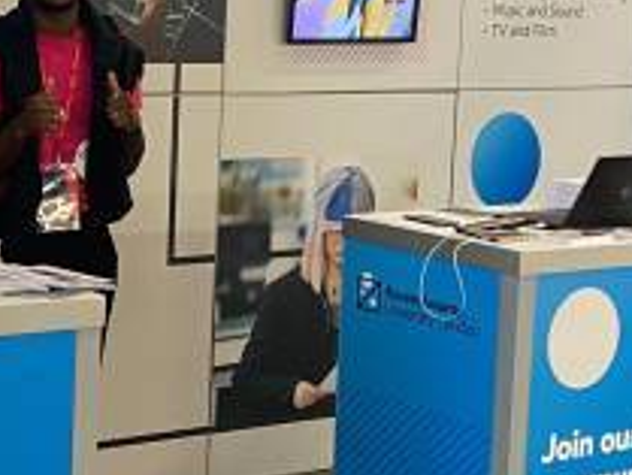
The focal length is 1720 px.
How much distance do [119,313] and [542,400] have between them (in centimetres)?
160

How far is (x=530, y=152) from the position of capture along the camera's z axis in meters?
5.98

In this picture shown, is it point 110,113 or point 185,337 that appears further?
point 185,337

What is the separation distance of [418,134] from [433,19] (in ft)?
1.21

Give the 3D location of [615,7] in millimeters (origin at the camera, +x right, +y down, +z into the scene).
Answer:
(1015, -794, 6145)

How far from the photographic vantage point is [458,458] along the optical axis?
3.71 meters

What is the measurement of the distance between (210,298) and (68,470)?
2.13 m

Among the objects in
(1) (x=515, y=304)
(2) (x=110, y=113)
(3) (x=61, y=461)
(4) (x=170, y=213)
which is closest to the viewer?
(3) (x=61, y=461)

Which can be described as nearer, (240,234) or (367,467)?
(367,467)

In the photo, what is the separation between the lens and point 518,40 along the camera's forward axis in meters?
5.86

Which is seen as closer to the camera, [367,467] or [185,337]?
[367,467]

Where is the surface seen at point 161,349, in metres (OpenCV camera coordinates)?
(-0.45, 0.32, 5.00)

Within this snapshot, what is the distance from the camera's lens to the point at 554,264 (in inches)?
142

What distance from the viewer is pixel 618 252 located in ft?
12.3

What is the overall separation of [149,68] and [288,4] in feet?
1.75

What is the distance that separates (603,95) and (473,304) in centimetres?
269

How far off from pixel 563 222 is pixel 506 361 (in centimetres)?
47

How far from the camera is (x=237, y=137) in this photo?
509cm

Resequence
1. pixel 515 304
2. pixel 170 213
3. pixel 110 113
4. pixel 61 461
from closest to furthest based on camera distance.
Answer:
1. pixel 61 461
2. pixel 515 304
3. pixel 110 113
4. pixel 170 213

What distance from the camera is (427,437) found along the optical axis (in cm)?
378

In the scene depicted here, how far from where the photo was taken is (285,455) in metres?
5.40

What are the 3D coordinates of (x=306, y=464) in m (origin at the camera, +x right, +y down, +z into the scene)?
(-0.03, 0.71, 5.47)

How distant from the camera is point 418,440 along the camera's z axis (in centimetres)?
380
